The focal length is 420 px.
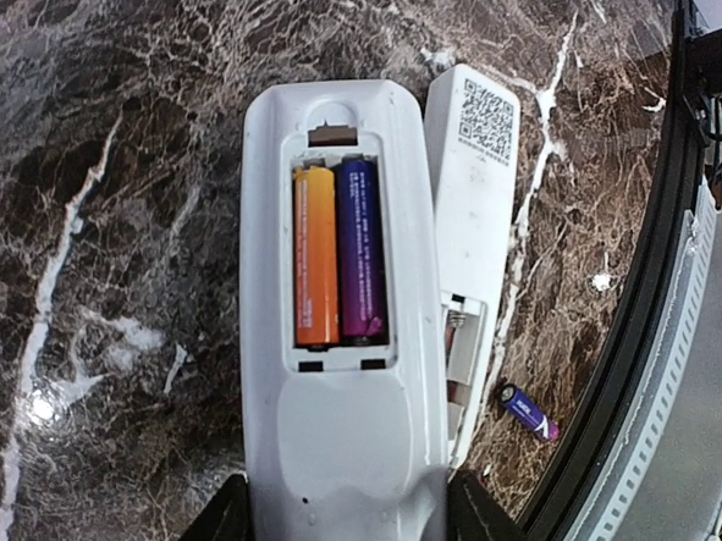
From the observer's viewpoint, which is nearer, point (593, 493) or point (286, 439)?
point (286, 439)

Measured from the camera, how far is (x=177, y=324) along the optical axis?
0.12 metres

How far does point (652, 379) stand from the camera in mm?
232

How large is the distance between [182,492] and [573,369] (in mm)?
189

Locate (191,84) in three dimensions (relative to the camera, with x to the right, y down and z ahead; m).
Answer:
(-0.056, -0.062, 0.122)

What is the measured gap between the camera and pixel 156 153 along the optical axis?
0.12m

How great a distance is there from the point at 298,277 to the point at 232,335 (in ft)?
0.14

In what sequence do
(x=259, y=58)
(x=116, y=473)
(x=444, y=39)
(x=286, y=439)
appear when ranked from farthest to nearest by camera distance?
(x=444, y=39) > (x=259, y=58) > (x=116, y=473) > (x=286, y=439)

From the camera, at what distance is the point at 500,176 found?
148mm

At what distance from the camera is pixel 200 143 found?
0.12 metres

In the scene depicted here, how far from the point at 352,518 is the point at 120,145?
0.12 metres

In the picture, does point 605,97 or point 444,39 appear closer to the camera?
point 444,39

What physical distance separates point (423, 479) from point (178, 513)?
8.8 centimetres

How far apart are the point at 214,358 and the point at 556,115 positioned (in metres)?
0.20

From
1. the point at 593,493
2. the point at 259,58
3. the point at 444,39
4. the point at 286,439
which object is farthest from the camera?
the point at 593,493

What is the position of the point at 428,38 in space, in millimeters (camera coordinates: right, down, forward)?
(30, -101, 163)

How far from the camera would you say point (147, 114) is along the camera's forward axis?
0.12m

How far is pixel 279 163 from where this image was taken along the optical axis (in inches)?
3.89

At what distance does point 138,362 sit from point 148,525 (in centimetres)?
5.8

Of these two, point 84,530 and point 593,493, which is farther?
point 593,493

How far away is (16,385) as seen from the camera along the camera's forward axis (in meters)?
0.10

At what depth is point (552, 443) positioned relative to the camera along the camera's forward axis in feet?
0.62

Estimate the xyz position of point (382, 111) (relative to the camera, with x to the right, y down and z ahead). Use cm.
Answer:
(0.6, -4.1, 10.3)
